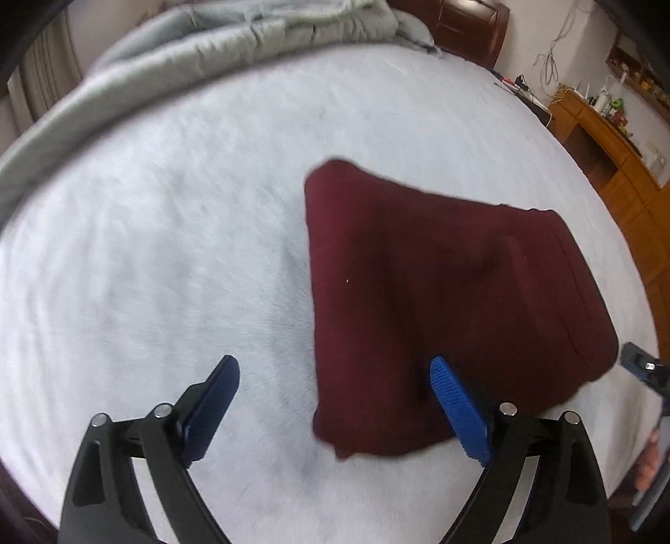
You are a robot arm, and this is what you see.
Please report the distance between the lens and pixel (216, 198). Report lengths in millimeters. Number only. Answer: 207
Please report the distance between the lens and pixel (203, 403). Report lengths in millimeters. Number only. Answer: 73
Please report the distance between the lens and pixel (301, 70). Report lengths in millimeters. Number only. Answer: 393
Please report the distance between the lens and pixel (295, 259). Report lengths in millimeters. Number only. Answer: 185
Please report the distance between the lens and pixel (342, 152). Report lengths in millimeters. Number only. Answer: 254
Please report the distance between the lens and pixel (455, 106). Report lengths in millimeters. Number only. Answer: 382
